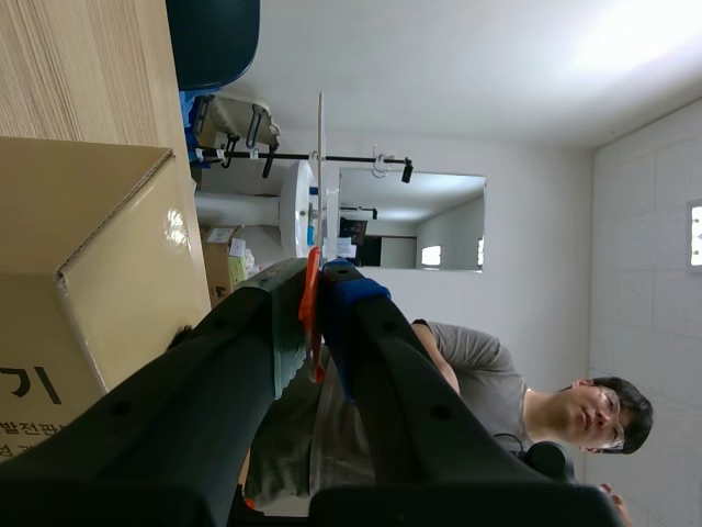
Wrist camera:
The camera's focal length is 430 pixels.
The box located at (77, 253) is how far from the camera? [m]
0.13 m
Estimate how far from the lens pixel (240, 225) is. [m]
2.34 m
What's the depth of the person located at (516, 401) in this frame? [m]
0.99 m
Pixel (240, 225) and the person located at (516, 401): distance? [m]
1.76 m
Could you figure out which of pixel (268, 188) and pixel (95, 234) is farther away?
pixel (268, 188)
Tell me the distance between the camera and pixel (663, 270). [m]
1.94 m
How much greater is the camera distance to pixel (677, 36) than to pixel (170, 310)? [m]
1.21 m
From this vantage point, how far off is pixel (439, 80)? [m]
1.84 m
